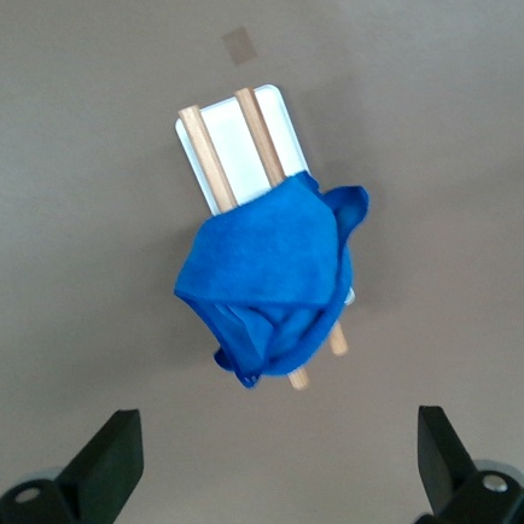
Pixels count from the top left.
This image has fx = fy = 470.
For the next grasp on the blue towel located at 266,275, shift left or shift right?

Left

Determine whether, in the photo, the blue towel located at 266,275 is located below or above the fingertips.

Above

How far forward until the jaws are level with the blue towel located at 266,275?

Roughly 0.189 meters

